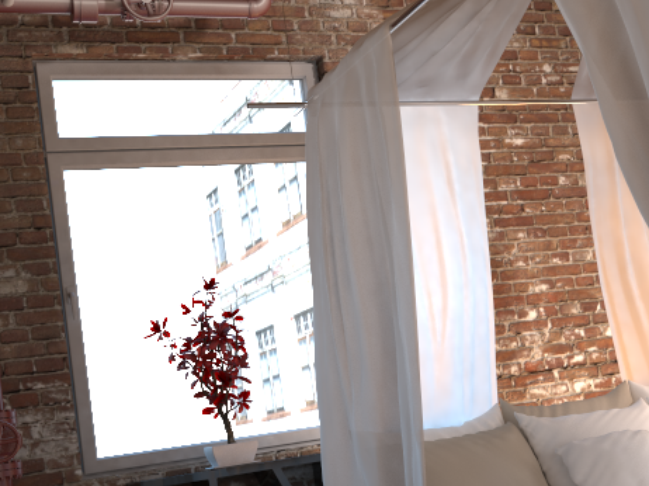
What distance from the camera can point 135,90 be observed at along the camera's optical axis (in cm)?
576

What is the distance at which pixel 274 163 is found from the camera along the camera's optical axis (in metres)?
5.91

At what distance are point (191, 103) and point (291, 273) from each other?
2.91 feet

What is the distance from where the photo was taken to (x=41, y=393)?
5.29 meters

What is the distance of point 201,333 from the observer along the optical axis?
527 centimetres

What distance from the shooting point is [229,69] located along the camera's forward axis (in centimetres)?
590

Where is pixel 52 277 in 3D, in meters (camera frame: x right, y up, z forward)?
(-1.11, -0.15, 5.40)

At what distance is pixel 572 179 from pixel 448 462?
2.59m

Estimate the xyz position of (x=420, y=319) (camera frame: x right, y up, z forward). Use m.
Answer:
(0.35, -0.28, 4.50)

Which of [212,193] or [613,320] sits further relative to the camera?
[212,193]

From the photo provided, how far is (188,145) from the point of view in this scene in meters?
5.77

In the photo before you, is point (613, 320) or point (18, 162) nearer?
point (613, 320)

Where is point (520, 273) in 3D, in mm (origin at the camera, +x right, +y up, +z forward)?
(975, -148, 6136)

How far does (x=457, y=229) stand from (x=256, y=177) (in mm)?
1509

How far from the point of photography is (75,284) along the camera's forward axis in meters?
5.49

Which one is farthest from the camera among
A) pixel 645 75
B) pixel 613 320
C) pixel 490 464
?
pixel 613 320

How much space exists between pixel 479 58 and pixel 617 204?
850 millimetres

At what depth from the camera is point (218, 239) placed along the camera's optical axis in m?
5.75

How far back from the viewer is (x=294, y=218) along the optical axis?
589 centimetres

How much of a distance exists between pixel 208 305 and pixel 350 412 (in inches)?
57.5

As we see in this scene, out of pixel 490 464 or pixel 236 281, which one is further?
pixel 236 281

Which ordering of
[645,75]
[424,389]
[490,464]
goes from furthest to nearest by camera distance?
[424,389] → [490,464] → [645,75]

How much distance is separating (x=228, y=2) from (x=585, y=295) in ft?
7.49
